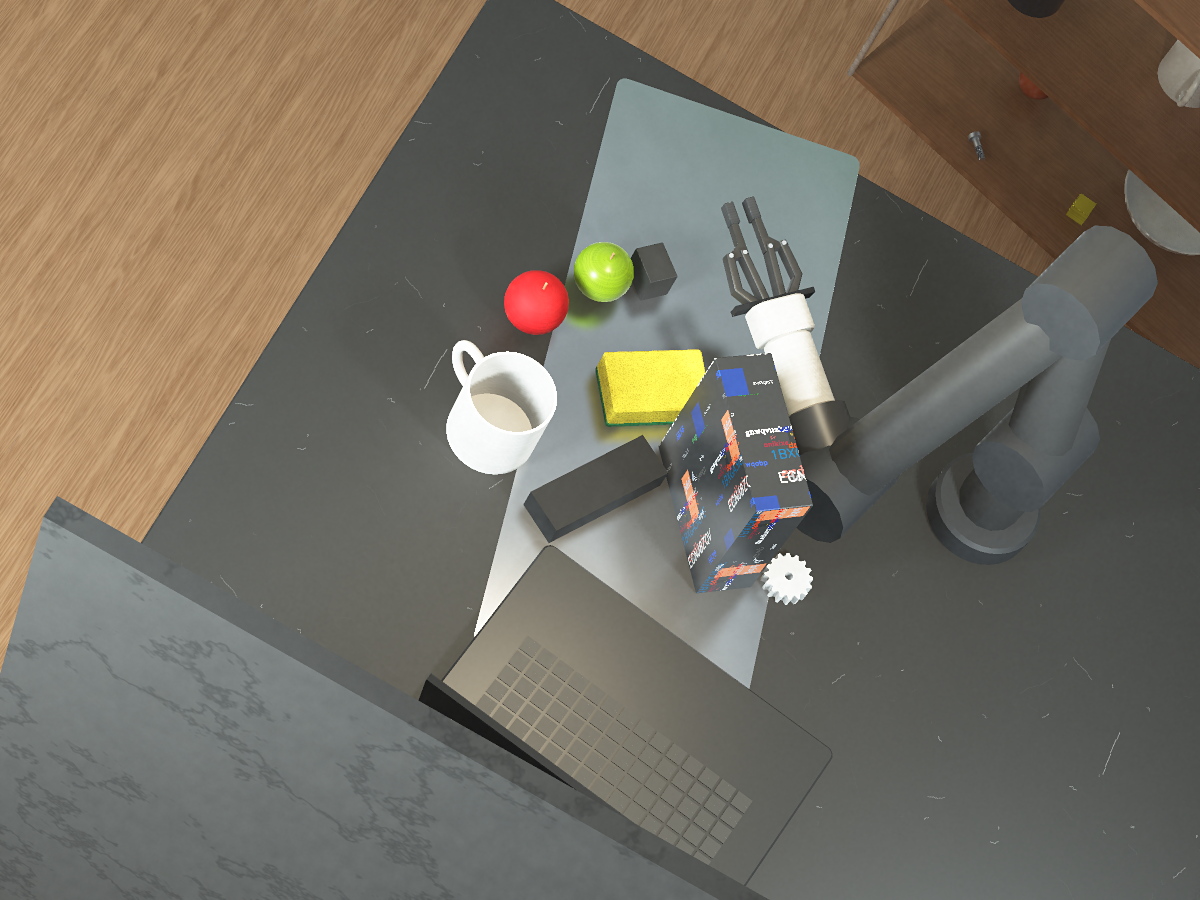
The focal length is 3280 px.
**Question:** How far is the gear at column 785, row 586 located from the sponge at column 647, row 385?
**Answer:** Around 0.24 m.

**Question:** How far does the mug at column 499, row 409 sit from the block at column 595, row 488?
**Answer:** approx 0.13 m

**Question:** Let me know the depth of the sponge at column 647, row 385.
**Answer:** Estimated at 3.23 m.

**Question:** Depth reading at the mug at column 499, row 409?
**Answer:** Close to 3.21 m.

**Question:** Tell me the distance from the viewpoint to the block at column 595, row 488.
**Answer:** 3.17 m from the camera.

